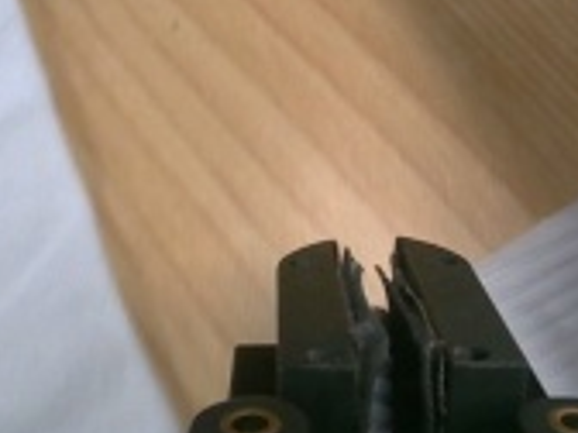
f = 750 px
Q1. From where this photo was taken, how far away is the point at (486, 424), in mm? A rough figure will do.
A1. 71 mm.

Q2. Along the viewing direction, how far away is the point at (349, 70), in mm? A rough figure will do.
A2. 142 mm.

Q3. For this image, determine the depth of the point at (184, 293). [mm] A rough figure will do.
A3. 125 mm.

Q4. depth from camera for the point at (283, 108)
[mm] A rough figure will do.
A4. 139 mm.

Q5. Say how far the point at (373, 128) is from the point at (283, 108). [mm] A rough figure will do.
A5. 17 mm.

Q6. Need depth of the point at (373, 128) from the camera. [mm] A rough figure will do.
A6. 136 mm.

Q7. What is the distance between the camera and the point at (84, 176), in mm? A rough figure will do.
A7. 135 mm.

